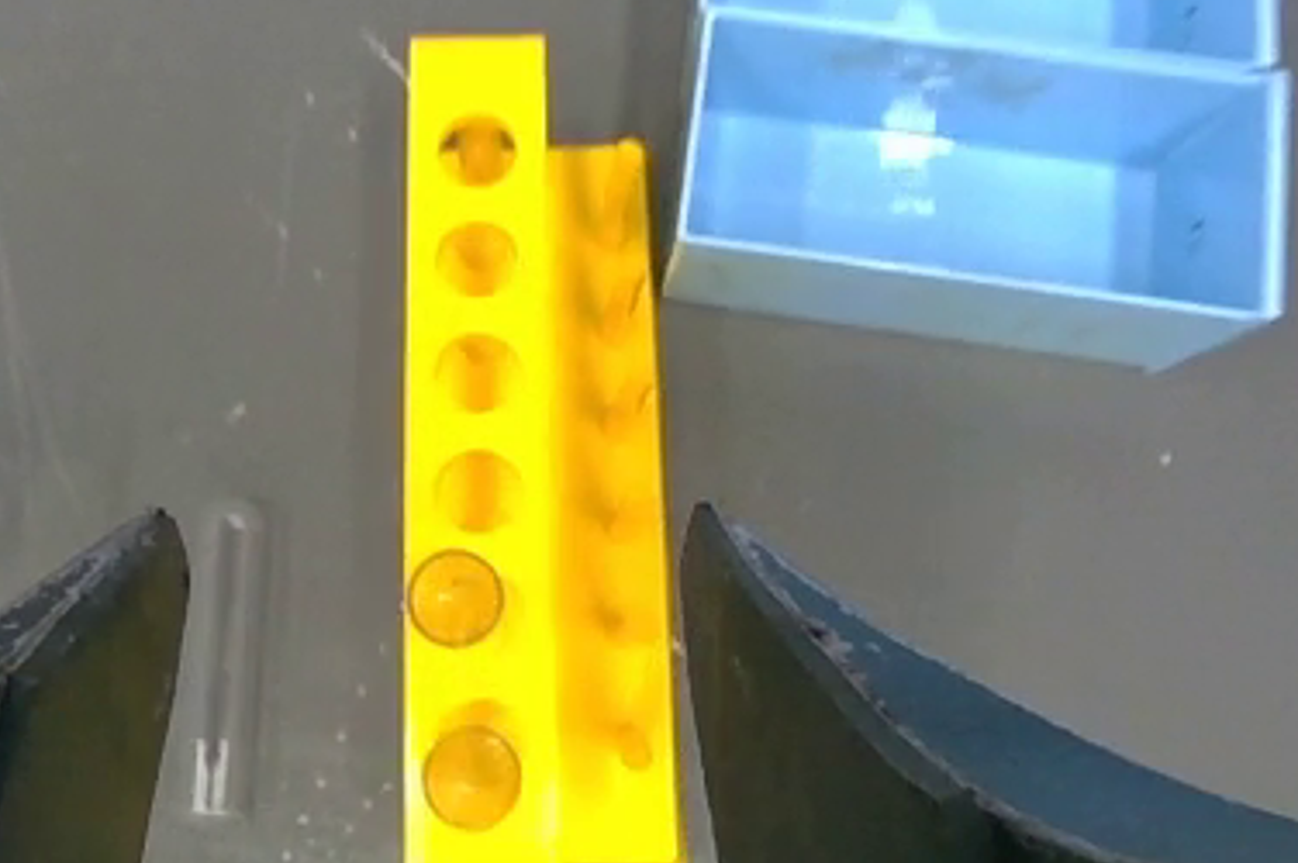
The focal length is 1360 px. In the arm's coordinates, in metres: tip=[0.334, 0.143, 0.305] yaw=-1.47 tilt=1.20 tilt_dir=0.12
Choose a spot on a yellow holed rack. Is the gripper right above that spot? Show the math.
Yellow holed rack: pixel (540, 619)
Spot straight below the gripper: (484, 698)
Error right in the picture ~ 0.014 m
Error up in the picture ~ 0.020 m
Picture right, in the arm's axes = (cos(yaw), sin(yaw)) = (cos(-1.47), sin(-1.47)) = (0.101, -0.995)
Picture up, in the arm's axes = (-sin(yaw), cos(yaw)) = (0.995, 0.101)
Move = error right * picture right + error up * picture up = 0.014 * (0.101, -0.995) + 0.020 * (0.995, 0.101) = (0.021, -0.012) m
New position = tip + move = (0.334, 0.143) + (0.021, -0.012) = (0.355, 0.131) m
Distance to move = sqrt(0.021**2 + (-0.012)**2) = 0.024 m
Lined up (within 0.02 m)? 0.024 >= 0.02, so no
